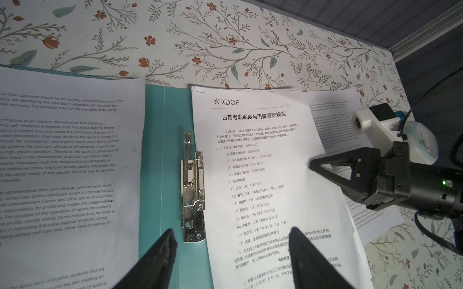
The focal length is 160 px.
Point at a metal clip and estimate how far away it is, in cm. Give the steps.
Pixel: (193, 204)
Edges: (182, 187), (204, 186)
Apparent size = √((204 - 182)² + (187 - 186)²) = 22 px
Real size ≈ 2.8 cm
Depth = focal length · real size / apparent size = 160 · 2.8 / 22 = 20.4 cm
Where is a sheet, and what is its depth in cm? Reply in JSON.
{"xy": [71, 121], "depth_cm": 19.4}
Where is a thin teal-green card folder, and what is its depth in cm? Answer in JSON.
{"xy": [167, 104], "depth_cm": 23.8}
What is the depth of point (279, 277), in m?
0.23
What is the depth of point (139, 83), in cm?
23.1
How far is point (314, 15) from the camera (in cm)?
44.5
